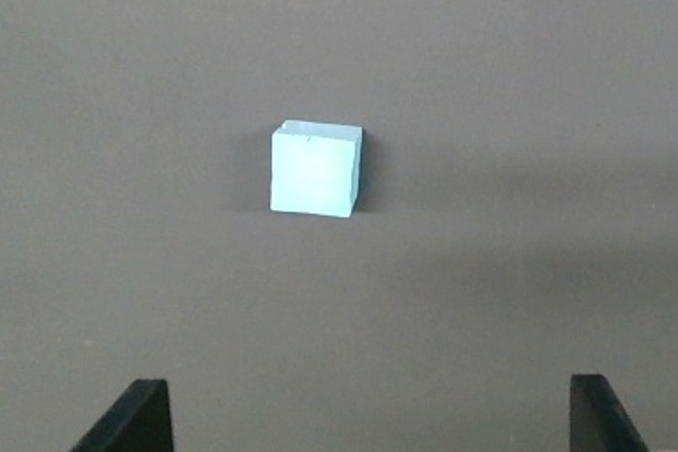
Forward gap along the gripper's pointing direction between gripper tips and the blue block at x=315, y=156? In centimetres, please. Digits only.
34.5
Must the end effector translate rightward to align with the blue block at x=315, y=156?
No
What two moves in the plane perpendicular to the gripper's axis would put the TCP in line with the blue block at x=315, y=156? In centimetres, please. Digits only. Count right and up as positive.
(-6.5, 3.7)
